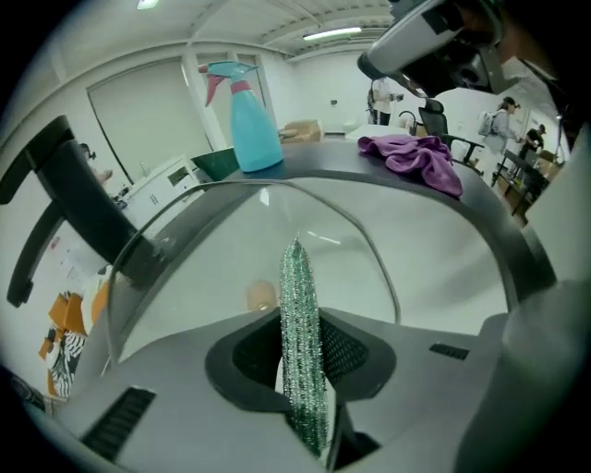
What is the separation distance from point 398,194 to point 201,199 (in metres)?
0.279

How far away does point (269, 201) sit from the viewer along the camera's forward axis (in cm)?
19.1

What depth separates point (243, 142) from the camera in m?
0.184

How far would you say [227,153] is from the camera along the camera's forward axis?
172.9 centimetres

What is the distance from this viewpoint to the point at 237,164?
199.8 centimetres

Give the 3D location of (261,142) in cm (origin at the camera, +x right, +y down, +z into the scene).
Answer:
(-5.2, -14.9, 18.7)

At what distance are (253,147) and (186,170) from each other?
2.041m

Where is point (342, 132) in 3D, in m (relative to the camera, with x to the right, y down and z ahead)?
(1.434, -3.323, 3.607)

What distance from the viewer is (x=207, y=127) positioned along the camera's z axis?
5.992ft

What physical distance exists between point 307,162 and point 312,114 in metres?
4.994

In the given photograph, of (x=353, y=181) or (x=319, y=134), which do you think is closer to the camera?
(x=353, y=181)

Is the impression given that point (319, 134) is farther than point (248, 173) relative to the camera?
Yes

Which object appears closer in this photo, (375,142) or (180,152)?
(375,142)

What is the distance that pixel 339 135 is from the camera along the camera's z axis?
3.708 metres

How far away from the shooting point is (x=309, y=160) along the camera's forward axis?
0.721ft

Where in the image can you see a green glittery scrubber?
(300, 323)

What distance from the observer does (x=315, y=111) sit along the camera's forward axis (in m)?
3.375

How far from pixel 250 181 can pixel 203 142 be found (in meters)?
2.895
